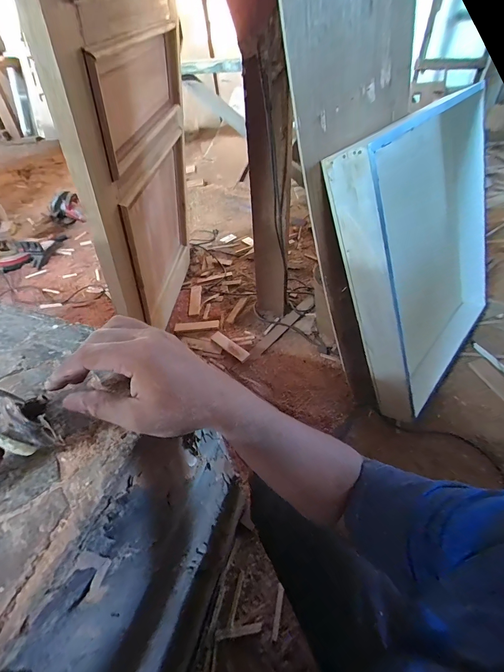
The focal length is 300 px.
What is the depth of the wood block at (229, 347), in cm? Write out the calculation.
Endpoints: (212, 335), (247, 359)
Physical span ≈ 17.0 cm
Apparent span = √((247 − 212)² + (359 − 335)²) = 42 px
Distance = focal length × physical span ÷ apparent span = 300 × 17.0 ÷ 42 = 121.4 cm
